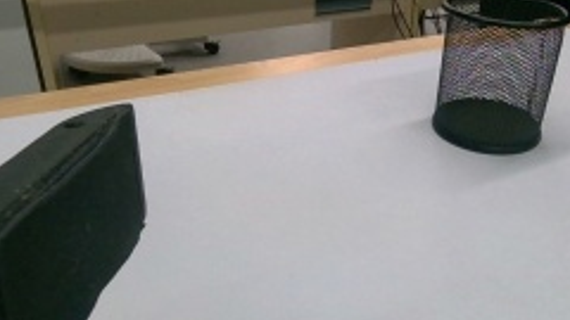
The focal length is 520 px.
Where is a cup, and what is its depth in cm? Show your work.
Position in the image: (504, 27)
Edge pixels: (443, 67), (551, 79)
Size in the image = sqrt((551 - 443)^2 + (79 - 67)^2) = 109 px
Real size ≈ 7.5 cm
Depth = focal length * real size / size in the image = 520 * 7.5 / 109 = 35.8 cm
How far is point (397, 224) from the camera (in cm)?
29.6
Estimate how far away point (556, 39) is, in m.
0.345
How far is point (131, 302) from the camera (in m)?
0.237
